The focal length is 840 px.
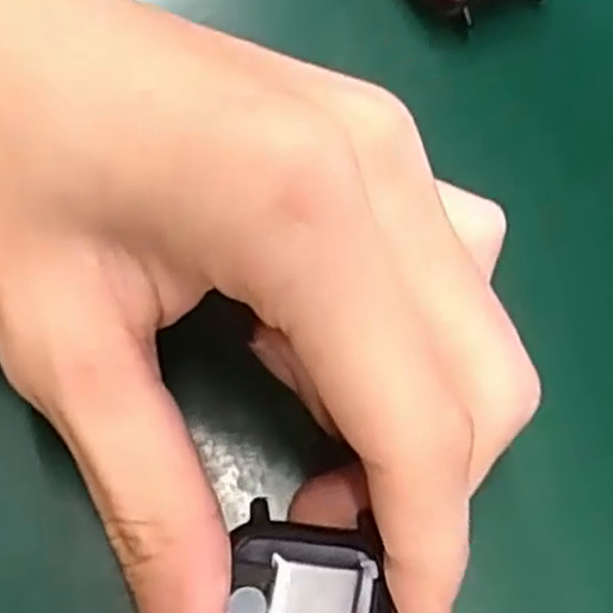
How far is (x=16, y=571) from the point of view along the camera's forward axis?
0.165 metres

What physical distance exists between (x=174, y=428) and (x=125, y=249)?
0.031 meters

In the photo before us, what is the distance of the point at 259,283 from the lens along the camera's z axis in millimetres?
124

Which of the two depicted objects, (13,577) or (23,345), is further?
(13,577)

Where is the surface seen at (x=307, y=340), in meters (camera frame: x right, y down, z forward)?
(0.000, 0.005, 0.127)

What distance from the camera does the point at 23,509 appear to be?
0.166m

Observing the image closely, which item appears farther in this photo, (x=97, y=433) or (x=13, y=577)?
(x=13, y=577)

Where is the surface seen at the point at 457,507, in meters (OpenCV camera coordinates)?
(0.025, 0.033, 0.139)

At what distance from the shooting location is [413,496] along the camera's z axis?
136 mm

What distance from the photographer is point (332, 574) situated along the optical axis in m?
0.153

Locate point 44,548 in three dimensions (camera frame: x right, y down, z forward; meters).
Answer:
(-0.052, 0.048, 0.166)

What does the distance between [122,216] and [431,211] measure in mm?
51

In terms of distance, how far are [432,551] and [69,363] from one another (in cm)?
6.8

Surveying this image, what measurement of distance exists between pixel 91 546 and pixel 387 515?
6.4cm

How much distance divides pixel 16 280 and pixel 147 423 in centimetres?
3.2

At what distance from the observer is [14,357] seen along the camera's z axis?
0.138 m

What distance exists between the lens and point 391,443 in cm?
13.2

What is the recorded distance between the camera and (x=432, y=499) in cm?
13.7

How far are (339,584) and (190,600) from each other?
3.1 centimetres

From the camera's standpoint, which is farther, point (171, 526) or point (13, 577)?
point (13, 577)

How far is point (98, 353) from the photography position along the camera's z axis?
5.44 inches
